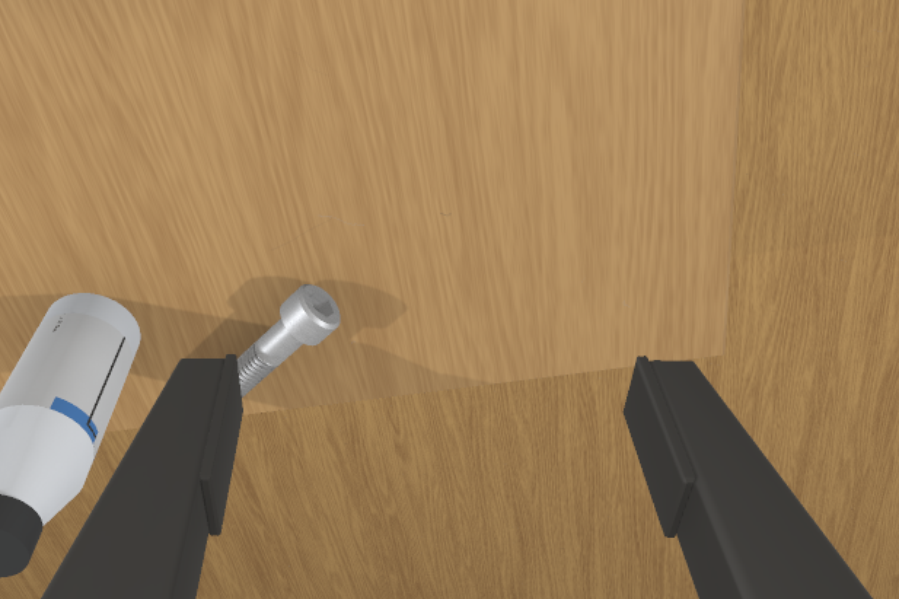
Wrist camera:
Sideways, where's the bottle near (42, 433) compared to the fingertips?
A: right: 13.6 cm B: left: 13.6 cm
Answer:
B
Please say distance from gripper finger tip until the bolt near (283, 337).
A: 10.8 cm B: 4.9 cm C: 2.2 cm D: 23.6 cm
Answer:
D
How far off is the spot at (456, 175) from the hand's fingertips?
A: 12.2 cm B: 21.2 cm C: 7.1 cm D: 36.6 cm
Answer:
B
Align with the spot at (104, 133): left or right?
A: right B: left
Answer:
B
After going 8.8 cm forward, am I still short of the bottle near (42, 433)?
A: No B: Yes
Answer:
B
